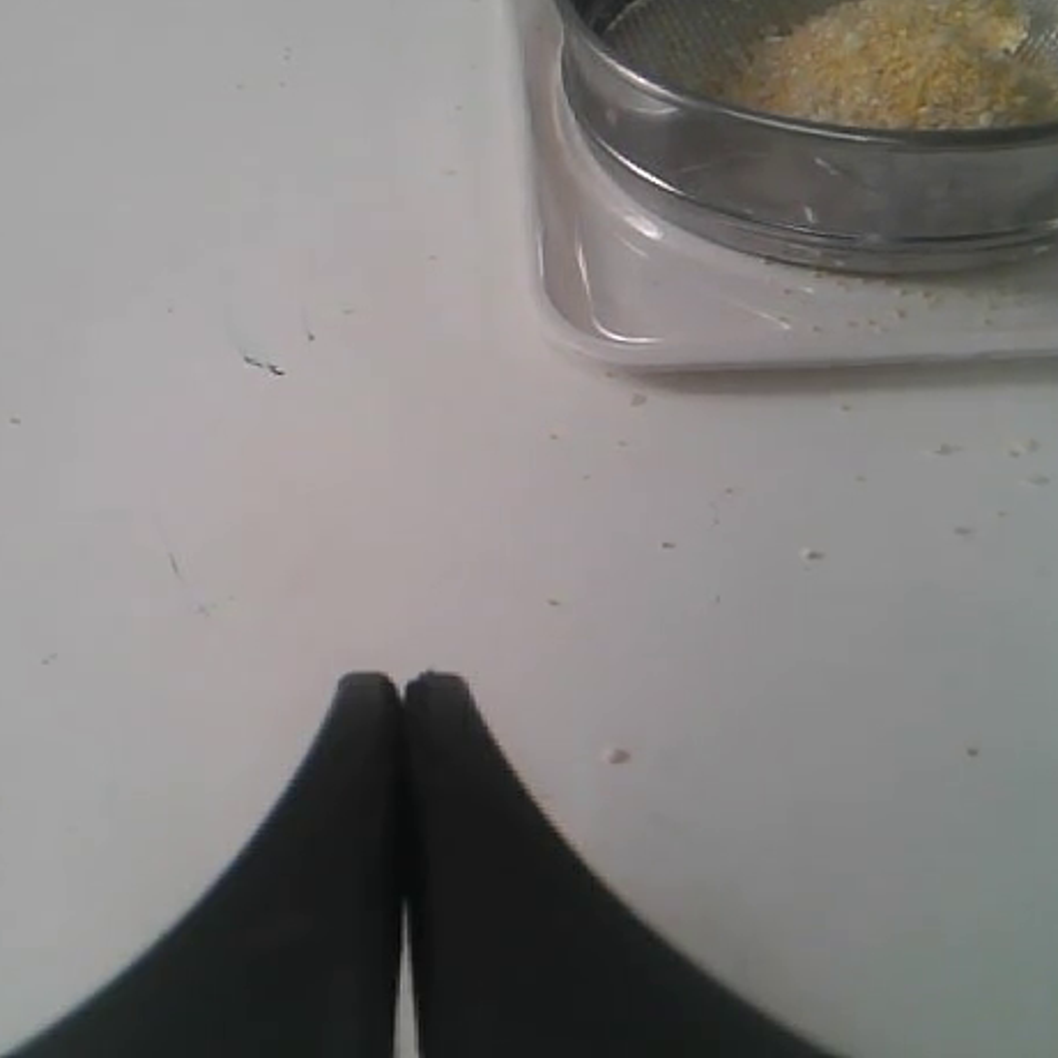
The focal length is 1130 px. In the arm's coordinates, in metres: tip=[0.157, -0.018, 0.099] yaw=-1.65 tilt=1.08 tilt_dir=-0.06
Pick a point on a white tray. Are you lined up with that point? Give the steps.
White tray: pixel (647, 297)
Spot straight below the gripper: (410, 1045)
Gap right in the picture ≈ 0.069 m
Gap up in the picture ≈ 0.190 m
Picture right, in the arm's axes = (cos(yaw), sin(yaw)) = (cos(-1.65), sin(-1.65)) = (-0.079, -0.997)
Picture up, in the arm's axes = (-sin(yaw), cos(yaw)) = (0.997, -0.079)
Move = gap right × picture right + gap up × picture up = 0.069 × (-0.079, -0.997) + 0.190 × (0.997, -0.079) = (0.184, -0.084) m
New position = tip + move = (0.157, -0.018) + (0.184, -0.084) = (0.341, -0.102) m
Length of the move = √(0.184² + (-0.084)²) = 0.202 m
Lined up (within 0.02 m)? 0.202 ≥ 0.02, so no
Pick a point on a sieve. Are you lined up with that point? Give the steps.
Sieve: pixel (661, 28)
Spot straight below the gripper: (410, 1045)
Gap right in the picture ≈ 0.093 m
Gap up in the picture ≈ 0.327 m
Picture right, in the arm's axes = (cos(yaw), sin(yaw)) = (cos(-1.65), sin(-1.65)) = (-0.079, -0.997)
Picture up, in the arm's axes = (-sin(yaw), cos(yaw)) = (0.997, -0.079)
Move = gap right × picture right + gap up × picture up = 0.093 × (-0.079, -0.997) + 0.327 × (0.997, -0.079) = (0.319, -0.119) m
New position = tip + move = (0.157, -0.018) + (0.319, -0.119) = (0.476, -0.137) m
Length of the move = √(0.319² + (-0.119)²) = 0.340 m
Lined up (within 0.02 m)? 0.340 ≥ 0.02, so no
